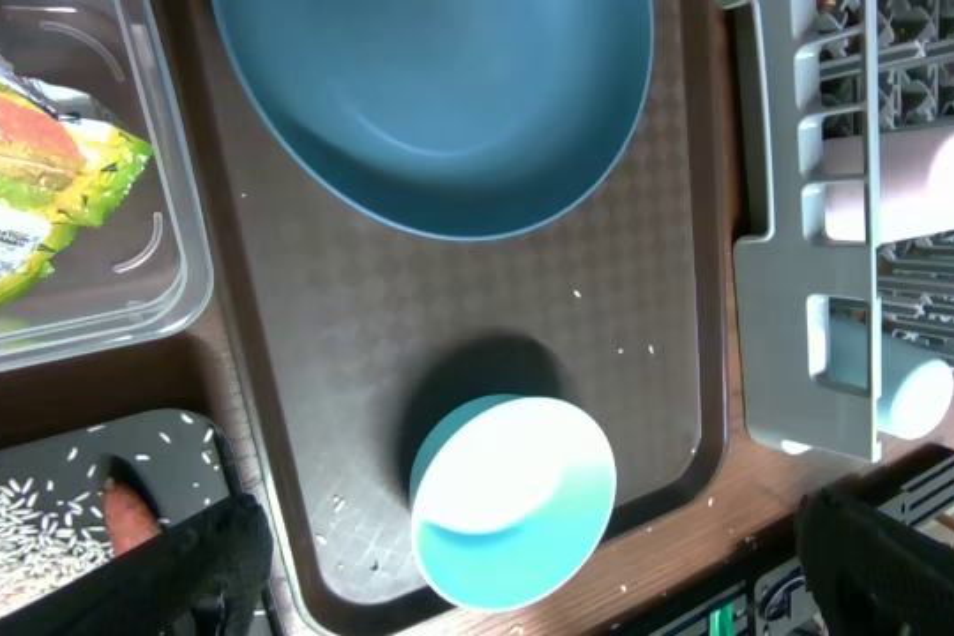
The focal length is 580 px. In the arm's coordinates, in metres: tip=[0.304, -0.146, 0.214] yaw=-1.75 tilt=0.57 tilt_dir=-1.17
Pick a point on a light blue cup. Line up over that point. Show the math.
Light blue cup: pixel (499, 567)
Going straight down, the gripper lands at: (319, 325)
Offset right in the image ≈ 0.088 m
Offset up in the image ≈ -0.146 m
Image right, in the arm's axes = (cos(yaw), sin(yaw)) = (cos(-1.75), sin(-1.75)) = (-0.178, -0.984)
Image up, in the arm's axes = (-sin(yaw), cos(yaw)) = (0.984, -0.178)
Move = offset right · image right + offset up · image up = 0.088 · (-0.178, -0.984) + (-0.146) · (0.984, -0.178) = (-0.159, -0.061) m
Goal = tip + move = (0.304, -0.146) + (-0.159, -0.061) = (0.145, -0.207) m
Distance to move = √((-0.159)² + (-0.061)²) = 0.170 m
Lined up already (within 0.02 m)? 0.170 ≥ 0.02, so no
